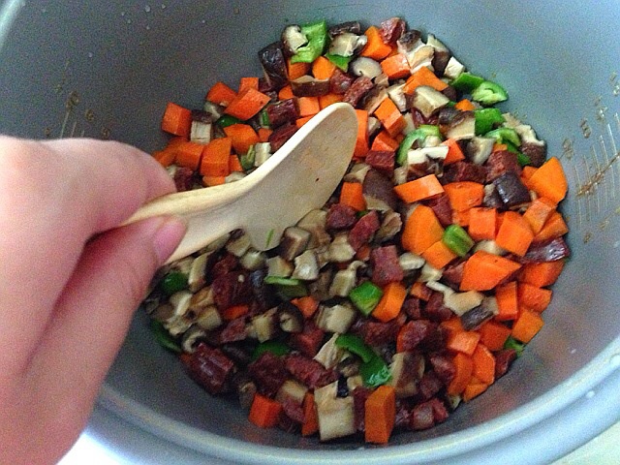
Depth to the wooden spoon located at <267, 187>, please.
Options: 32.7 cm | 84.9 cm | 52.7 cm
32.7 cm

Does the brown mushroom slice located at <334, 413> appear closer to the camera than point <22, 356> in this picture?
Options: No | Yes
No

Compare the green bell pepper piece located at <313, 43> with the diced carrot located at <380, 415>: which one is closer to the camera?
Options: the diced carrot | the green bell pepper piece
the diced carrot

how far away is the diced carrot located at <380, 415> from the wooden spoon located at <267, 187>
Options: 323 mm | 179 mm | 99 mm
99 mm

